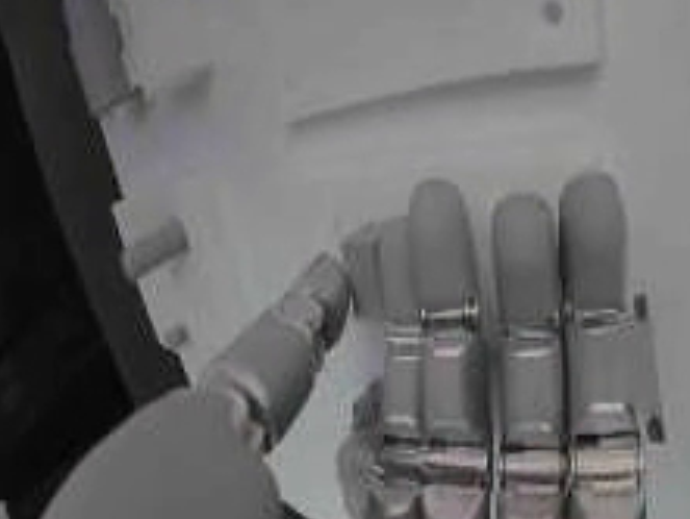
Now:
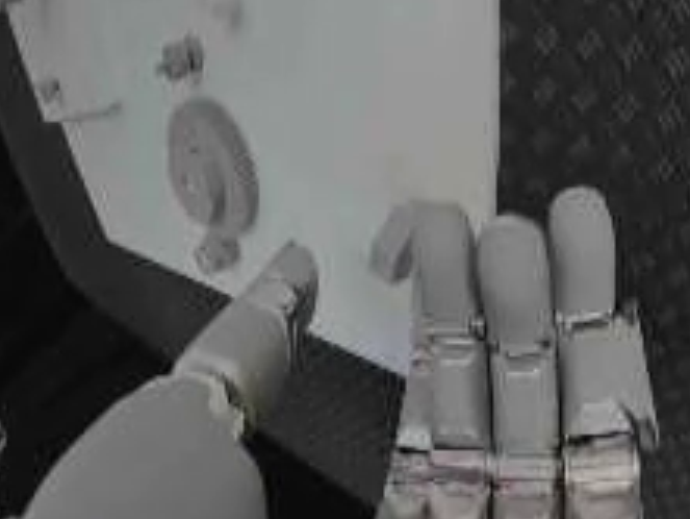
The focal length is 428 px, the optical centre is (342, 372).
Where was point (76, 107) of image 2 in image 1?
[204, 347]
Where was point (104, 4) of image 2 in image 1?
[259, 295]
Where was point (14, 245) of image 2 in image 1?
[85, 380]
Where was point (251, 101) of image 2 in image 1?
hidden
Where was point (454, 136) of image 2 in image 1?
out of view
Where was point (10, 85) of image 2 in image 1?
[104, 269]
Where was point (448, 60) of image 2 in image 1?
out of view
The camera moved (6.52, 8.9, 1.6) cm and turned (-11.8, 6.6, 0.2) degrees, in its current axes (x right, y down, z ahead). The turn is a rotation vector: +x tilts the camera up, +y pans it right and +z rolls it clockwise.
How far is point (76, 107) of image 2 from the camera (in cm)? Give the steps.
Same point in image 1: (204, 347)
Lens distortion: too large to triangulate
Depth by eye ~ 25.5 cm
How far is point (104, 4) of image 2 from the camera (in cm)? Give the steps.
Same point in image 1: (259, 295)
Lens distortion: too large to triangulate
Depth by eye ~ 18.0 cm
